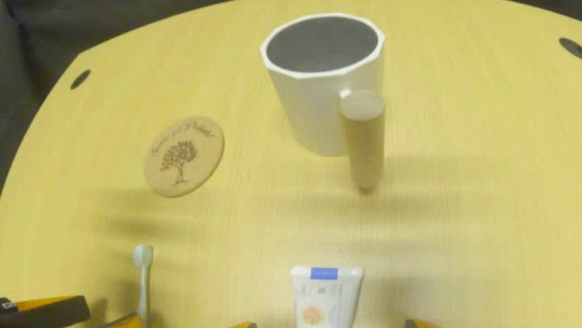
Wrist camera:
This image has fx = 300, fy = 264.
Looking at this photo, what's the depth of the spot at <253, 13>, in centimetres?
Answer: 42.9 centimetres
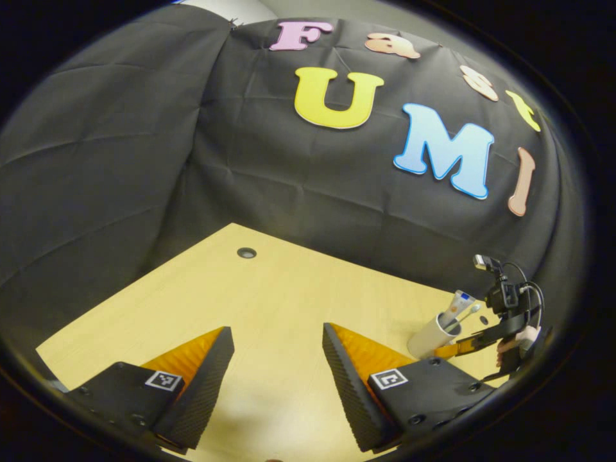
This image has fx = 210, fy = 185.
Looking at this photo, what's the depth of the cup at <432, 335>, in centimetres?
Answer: 33.9 centimetres
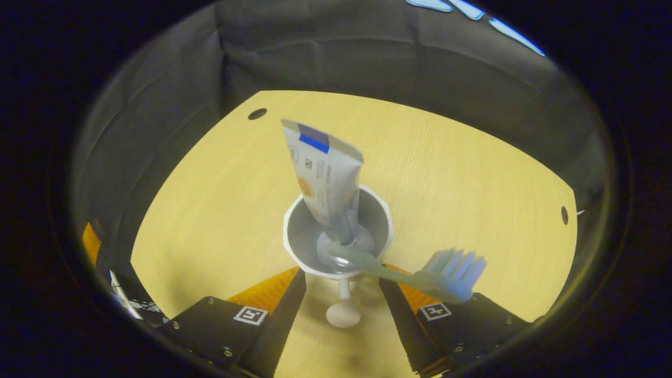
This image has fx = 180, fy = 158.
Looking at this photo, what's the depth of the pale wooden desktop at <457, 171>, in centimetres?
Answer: 25.4 centimetres
